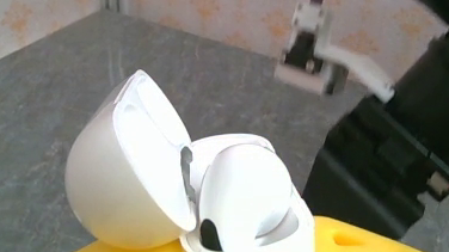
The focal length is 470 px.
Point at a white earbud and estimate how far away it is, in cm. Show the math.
Pixel: (246, 189)
Endpoints: (201, 191), (288, 207)
Size in pixels = sqrt((288 - 201)**2 + (207 - 191)**2) = 88 px
Real size ~ 1.4 cm
Distance = focal length * real size / size in pixels = 470 * 1.4 / 88 = 7.5 cm
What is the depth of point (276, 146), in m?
0.571
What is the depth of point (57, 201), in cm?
46.6
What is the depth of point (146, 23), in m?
0.840
